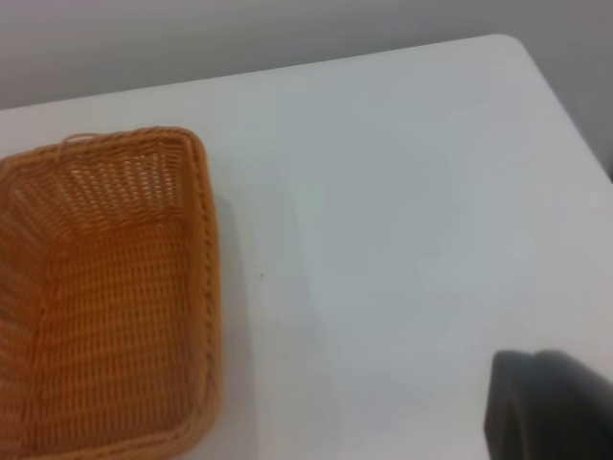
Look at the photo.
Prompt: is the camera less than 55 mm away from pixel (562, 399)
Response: No.

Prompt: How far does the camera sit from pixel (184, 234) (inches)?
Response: Its depth is about 20.4 in.

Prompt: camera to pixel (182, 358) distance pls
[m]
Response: Looks like 0.446 m.

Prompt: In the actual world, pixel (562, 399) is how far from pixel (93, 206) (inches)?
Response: Around 18.7 in, point to point.

